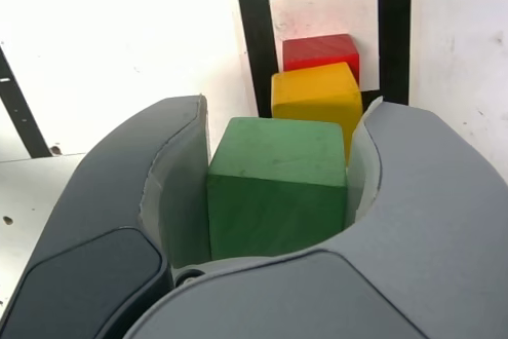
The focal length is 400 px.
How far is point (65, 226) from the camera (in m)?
0.077
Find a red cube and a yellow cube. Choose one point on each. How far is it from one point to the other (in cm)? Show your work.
Red cube: pixel (325, 49), depth ≈ 22.5 cm
Yellow cube: pixel (323, 92), depth ≈ 18.7 cm
Gap across the image ≈ 3.1 cm
Depth gap = 22.5 - 18.7 = 3.8 cm
Distance = √(gap across the image² + depth gap²) = √(3.1² + 3.8²) = 4.9 cm
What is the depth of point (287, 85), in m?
0.202
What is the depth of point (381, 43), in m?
0.243
